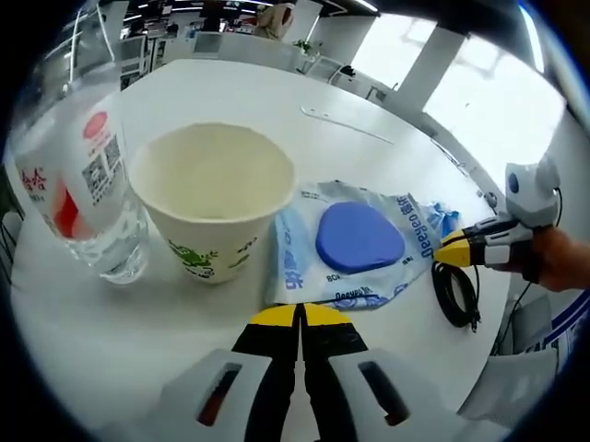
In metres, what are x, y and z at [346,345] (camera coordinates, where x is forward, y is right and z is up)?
(0.065, 0.018, -0.051)

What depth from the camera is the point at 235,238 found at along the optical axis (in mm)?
70

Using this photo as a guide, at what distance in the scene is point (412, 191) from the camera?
1.084 feet

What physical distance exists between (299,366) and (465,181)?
1.229m

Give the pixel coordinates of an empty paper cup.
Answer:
(214,198)

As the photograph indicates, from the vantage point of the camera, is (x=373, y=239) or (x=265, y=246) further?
(x=373, y=239)

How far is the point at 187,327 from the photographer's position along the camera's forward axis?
93mm

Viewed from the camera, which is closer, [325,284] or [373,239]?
[325,284]

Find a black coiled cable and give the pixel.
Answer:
(454, 293)

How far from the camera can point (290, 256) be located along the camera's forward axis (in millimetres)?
140

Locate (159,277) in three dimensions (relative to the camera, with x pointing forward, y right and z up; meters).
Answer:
(0.104, -0.096, -0.039)

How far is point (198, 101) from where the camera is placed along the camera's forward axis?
0.269 metres

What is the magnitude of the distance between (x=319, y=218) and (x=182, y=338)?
5.75 inches

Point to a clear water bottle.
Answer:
(69,189)

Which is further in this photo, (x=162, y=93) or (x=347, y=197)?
(x=162, y=93)

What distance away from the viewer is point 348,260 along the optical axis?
0.157 metres

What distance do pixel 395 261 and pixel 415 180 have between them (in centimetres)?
28.0

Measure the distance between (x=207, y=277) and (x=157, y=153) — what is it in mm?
75

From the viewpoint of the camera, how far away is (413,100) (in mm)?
2178

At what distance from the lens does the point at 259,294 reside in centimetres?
12.6
